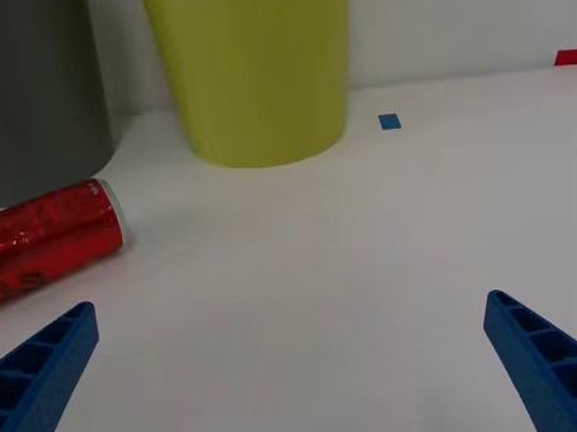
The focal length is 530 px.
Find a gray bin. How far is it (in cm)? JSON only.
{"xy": [38, 94], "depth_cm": 42.2}
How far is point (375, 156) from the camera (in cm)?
46.4
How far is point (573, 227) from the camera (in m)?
0.343
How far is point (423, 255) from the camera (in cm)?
33.5
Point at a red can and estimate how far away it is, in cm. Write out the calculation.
Location: (12, 252)
Opposite edges: (25, 203), (53, 280)
Size in pixels = sqrt((53 - 25)^2 + (280 - 203)^2) = 82 px
Real size: about 5.3 cm
Depth = focal length * real size / size in pixels = 530 * 5.3 / 82 = 34.3 cm
